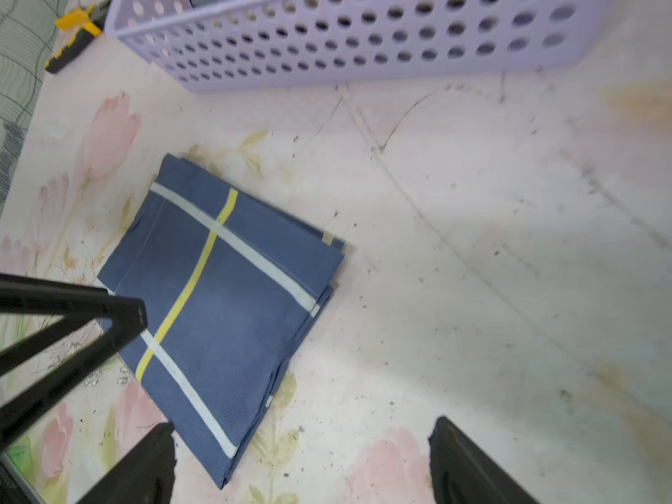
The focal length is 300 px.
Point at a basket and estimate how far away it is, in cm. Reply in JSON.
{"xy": [235, 43], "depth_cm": 22.4}
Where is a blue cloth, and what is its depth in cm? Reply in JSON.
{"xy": [241, 325], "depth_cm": 23.2}
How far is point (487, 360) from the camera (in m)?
0.161
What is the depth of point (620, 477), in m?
0.132
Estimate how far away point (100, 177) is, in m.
0.373
